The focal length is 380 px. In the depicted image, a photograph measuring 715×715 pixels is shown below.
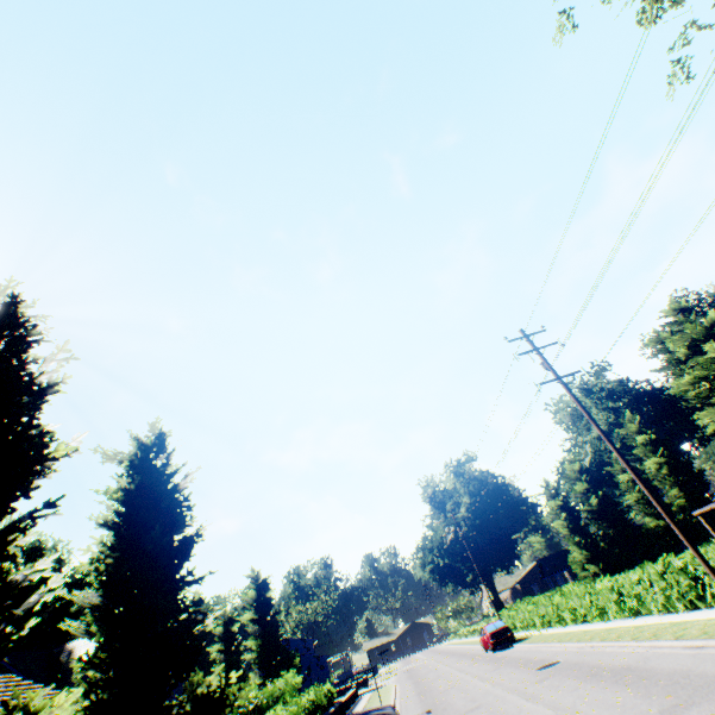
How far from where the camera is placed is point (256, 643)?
149 ft

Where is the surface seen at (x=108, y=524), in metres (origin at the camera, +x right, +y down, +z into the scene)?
(-7.25, 4.87, 11.00)

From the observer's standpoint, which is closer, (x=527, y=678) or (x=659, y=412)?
(x=527, y=678)

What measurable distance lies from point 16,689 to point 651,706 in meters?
11.4

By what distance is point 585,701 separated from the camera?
9302 millimetres

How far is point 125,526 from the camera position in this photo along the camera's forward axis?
11394mm

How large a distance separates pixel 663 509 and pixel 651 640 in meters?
4.09

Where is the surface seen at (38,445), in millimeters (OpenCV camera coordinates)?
(-5471, 1518, 6472)

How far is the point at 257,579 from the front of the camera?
165ft

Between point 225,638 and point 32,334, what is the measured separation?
229 ft

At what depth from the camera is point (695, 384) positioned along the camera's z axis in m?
46.7

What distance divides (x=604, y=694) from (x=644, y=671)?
149cm

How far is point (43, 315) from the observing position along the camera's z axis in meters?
8.76

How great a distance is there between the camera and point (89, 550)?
10.0 m

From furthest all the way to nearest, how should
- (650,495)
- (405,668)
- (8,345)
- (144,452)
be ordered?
(405,668)
(650,495)
(144,452)
(8,345)

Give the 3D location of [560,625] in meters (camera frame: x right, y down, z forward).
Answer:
(13.95, 18.42, 26.15)

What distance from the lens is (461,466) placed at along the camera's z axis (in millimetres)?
58912

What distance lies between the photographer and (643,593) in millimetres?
18064

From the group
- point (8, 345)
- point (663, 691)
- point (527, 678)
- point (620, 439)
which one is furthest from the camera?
point (620, 439)

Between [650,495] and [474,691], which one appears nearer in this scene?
[650,495]

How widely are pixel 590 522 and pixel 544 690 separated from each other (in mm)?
40888

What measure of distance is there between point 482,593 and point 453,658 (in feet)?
162

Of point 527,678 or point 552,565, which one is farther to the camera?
point 552,565
